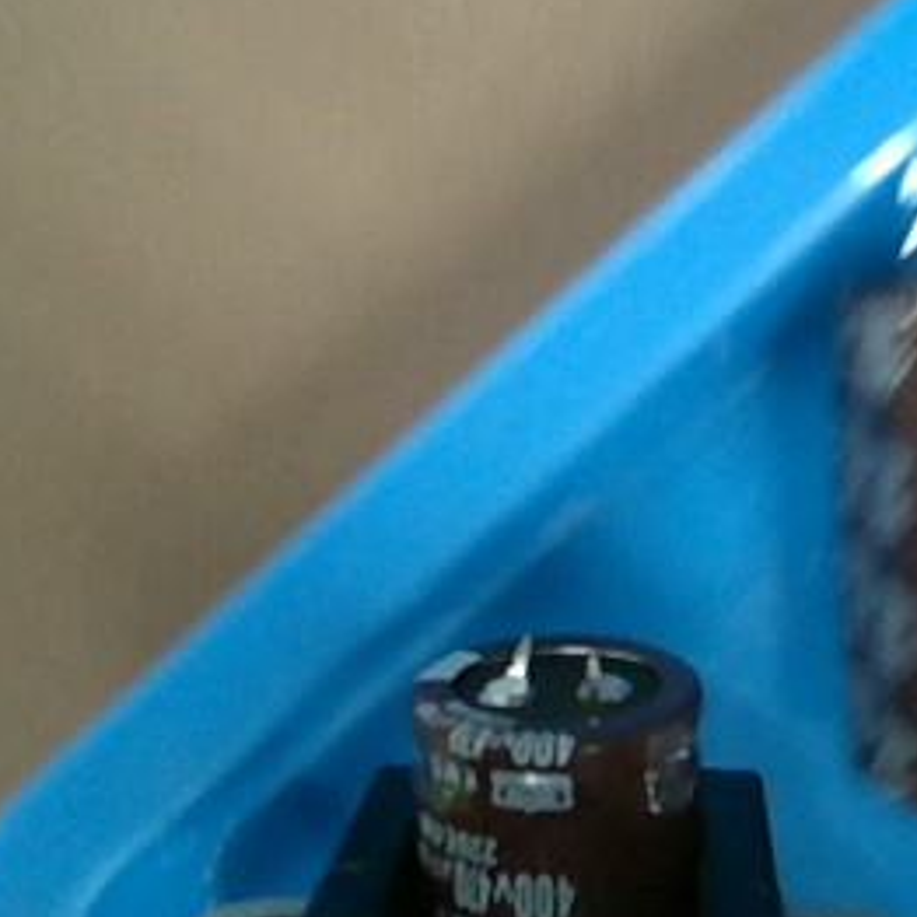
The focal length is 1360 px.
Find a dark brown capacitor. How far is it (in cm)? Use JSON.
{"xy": [554, 740], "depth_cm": 12.8}
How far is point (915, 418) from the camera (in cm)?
15.0
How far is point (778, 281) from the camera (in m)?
0.15
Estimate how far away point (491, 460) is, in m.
0.15
